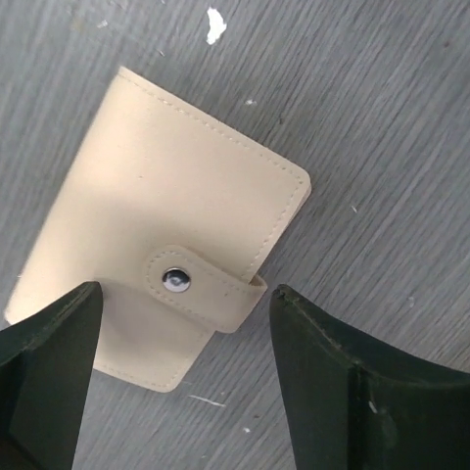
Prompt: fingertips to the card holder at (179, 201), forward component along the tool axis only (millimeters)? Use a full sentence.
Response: Looking down the gripper's axis, the fingertips are behind the card holder at (179, 201) by 17 mm.

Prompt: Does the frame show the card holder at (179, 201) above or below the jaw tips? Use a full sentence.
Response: In the frame, the card holder at (179, 201) is above the jaw tips.

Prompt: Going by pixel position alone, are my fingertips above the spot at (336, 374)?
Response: Yes.

